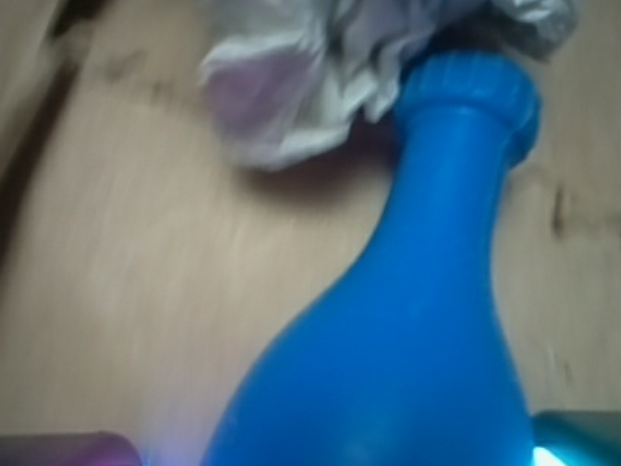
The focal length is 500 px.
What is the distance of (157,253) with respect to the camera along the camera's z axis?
7.0 centimetres

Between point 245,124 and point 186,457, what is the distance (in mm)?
45

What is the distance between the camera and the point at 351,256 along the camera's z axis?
7.0cm

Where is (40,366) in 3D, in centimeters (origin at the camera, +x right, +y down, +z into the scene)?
(-3.7, 1.8, 6.5)

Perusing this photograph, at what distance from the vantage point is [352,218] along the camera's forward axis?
7.2 centimetres

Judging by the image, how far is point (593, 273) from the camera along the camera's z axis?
2.76 inches

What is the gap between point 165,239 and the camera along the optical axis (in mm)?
70

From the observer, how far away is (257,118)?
0.067 m

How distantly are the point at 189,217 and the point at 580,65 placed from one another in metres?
0.064

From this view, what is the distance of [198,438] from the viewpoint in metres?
0.063

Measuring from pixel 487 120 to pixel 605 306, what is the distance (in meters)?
0.031

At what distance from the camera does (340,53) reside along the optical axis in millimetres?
66

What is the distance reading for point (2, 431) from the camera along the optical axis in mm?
63

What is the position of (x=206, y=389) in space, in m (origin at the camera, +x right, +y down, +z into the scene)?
(-0.014, 0.021, 0.065)

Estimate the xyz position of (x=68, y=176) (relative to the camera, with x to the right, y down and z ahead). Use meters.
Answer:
(-0.035, -0.008, 0.072)

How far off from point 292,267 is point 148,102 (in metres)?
0.033

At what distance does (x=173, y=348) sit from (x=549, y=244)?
5.5cm
